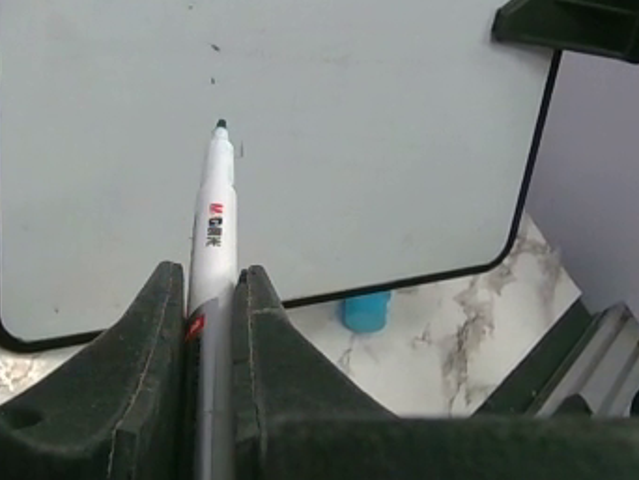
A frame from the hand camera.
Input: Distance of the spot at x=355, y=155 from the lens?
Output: Around 35.9 centimeters.
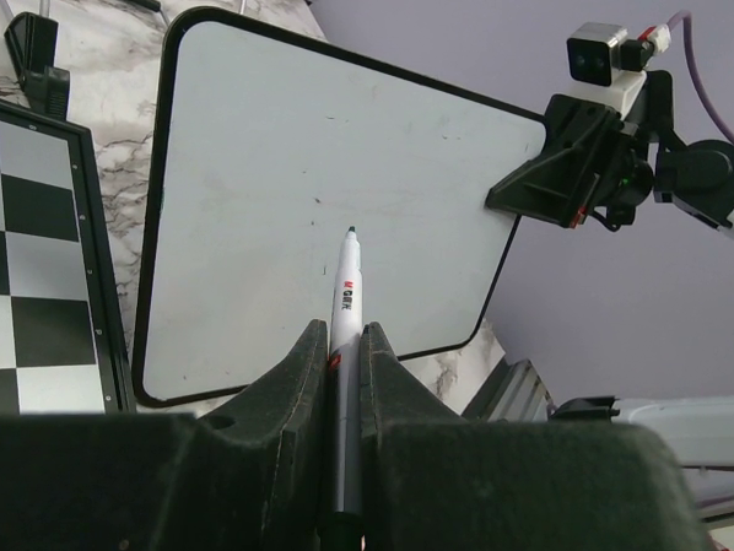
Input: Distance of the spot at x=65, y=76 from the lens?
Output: Around 29.2 centimeters.
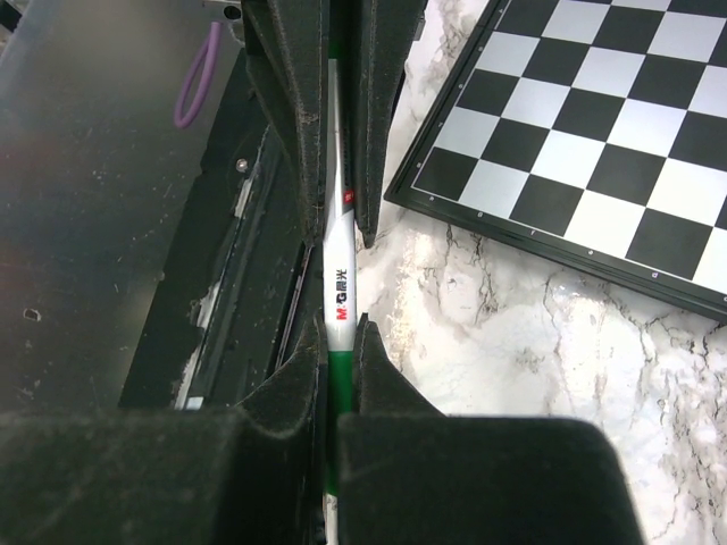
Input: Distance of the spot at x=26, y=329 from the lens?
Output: Around 40.8 centimeters.
